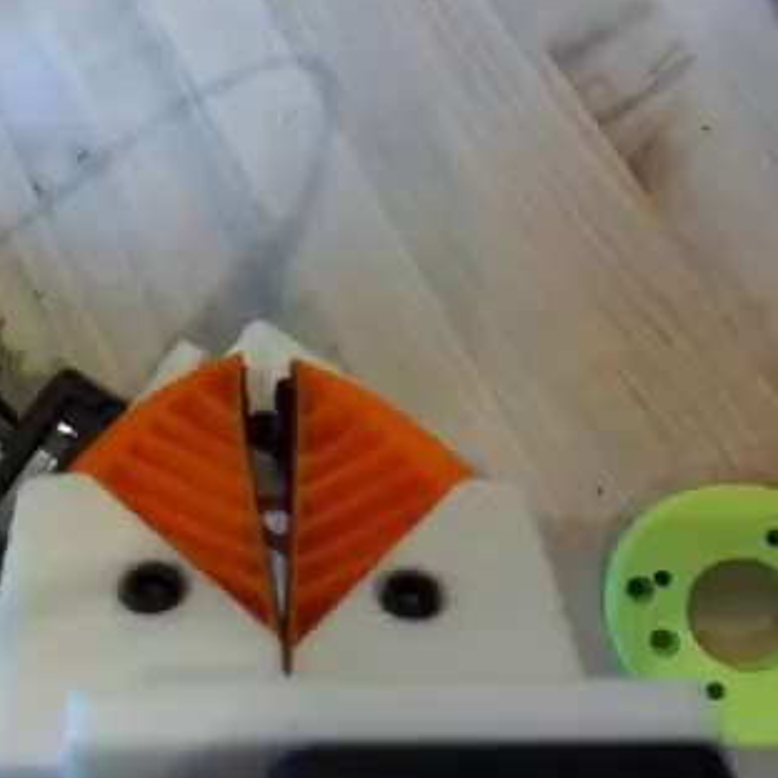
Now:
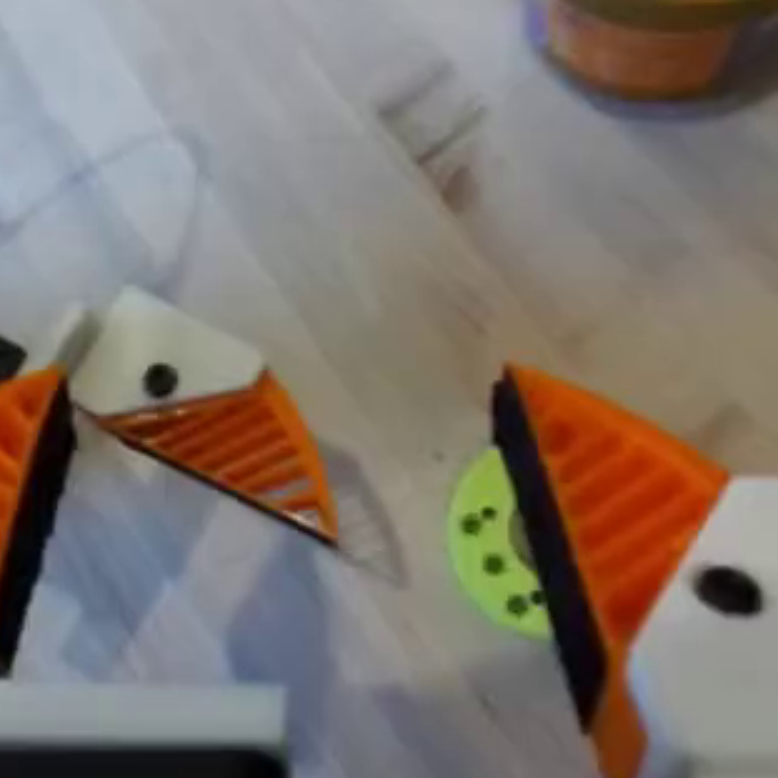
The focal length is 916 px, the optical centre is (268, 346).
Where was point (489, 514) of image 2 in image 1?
[663, 578]
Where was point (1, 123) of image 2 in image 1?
[96, 34]
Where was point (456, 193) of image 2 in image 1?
[647, 165]
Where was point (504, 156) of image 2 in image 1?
[717, 122]
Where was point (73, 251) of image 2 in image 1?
[172, 196]
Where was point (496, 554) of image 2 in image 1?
[668, 628]
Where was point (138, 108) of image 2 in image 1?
[260, 27]
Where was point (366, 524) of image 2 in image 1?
hidden
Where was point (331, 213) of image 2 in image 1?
[488, 177]
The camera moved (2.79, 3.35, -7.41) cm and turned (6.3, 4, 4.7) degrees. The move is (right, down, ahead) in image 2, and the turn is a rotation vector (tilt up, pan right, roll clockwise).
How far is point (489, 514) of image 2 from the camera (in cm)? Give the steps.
In image 1: (663, 578)
Lens distortion: small
With the camera's turn undone = (663, 578) rotated by (-6.3, -4, -4.7) degrees = (622, 649)
Parallax in y = 649 - 514 = 135 px
Pixels from centre = 649 - 346 = 303 px
Depth = (focal length * move down - pixels from centre * move ahead) / parallax = (916 * 3.35 - 303 * (-7.41)) / 135 = (3068.6 - (-2245.23)) / 135 = 5313.83 / 135 = 39.4 cm
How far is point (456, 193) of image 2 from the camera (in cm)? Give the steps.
In image 1: (647, 165)
Lens distortion: small
With the camera's turn undone = (647, 165) rotated by (-6.3, -4, -4.7) degrees = (557, 245)
Parallax in x = 557 - 456 = 101 px
Pixels from centre = 557 - 268 = 289 px
Depth = (focal length * move right - pixels from centre * move ahead) / parallax = (916 * 2.79 - 289 * (-7.41)) / 101 = (2555.64 - (-2141.49)) / 101 = 4697.13 / 101 = 46.5 cm
